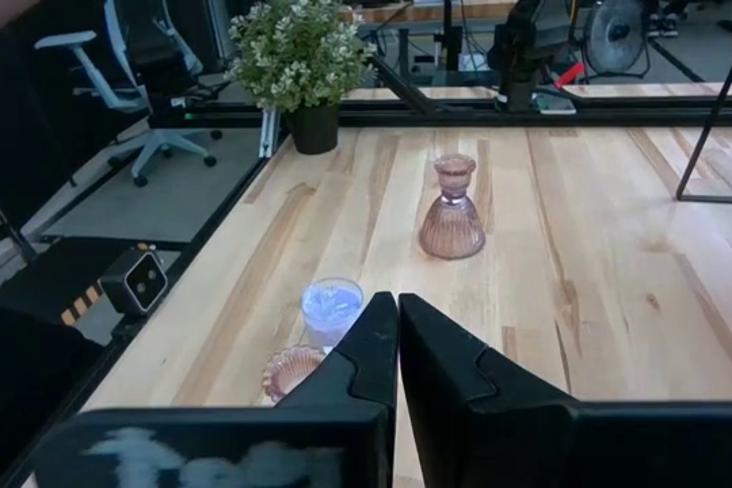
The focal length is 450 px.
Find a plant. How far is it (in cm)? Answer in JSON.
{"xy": [300, 67], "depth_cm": 53.5}
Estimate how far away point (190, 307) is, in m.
0.421
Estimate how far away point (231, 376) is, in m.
0.354
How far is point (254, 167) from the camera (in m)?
0.648
